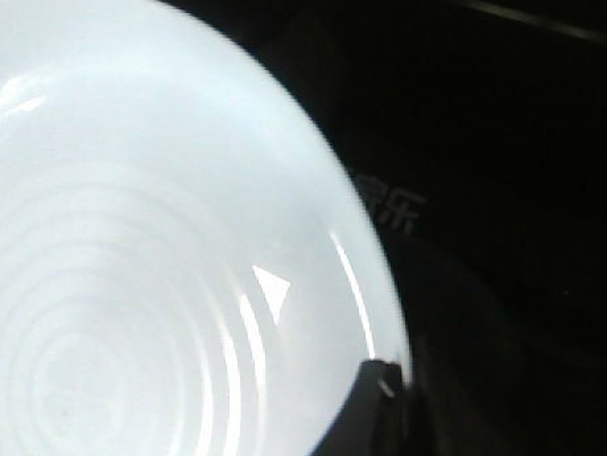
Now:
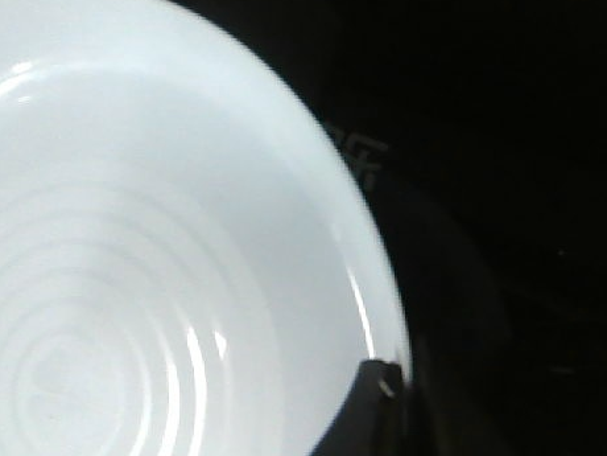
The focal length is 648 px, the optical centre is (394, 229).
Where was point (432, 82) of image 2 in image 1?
[462, 149]
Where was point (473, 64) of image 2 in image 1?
[496, 136]
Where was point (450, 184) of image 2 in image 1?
[475, 232]
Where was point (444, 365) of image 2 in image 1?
on the gripper
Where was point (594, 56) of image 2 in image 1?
[594, 136]
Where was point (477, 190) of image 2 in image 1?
[496, 239]
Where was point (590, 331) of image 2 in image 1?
[586, 355]
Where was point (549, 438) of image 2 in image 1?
[551, 441]
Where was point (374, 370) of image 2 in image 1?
on the gripper
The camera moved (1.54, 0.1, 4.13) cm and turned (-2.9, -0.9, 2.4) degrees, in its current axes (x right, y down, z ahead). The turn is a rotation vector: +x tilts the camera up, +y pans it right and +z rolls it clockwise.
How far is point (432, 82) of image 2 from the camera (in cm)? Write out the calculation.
In image 1: (462, 149)
Lens distortion: small
With the camera's turn undone = (462, 149) rotated by (2.9, 0.9, -2.4) degrees = (469, 112)
Disparity in x = 469 − 432 = 37 px
Pixels from centre = 469 − 394 = 75 px
Depth = (focal length × move right − pixels from centre × move ahead) / disparity = (648 × 1.54 − 75 × 4.13) / 37 = (997.92 − 309.75) / 37 = 688.17 / 37 = 18.6 cm
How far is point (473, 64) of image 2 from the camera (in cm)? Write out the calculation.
In image 1: (496, 136)
Lens distortion: small
With the camera's turn undone = (496, 136) rotated by (2.9, 0.9, -2.4) degrees = (503, 98)
Disparity in y = 98 − 64 = 34 px
Pixels from centre = 98 − 229 = -131 px
Depth = (focal length × move down − pixels from centre × move ahead) / disparity = (648 × 0.1 − (-131) × 4.13) / 34 = (64.8 − (-541.03)) / 34 = 605.83 / 34 = 17.8 cm
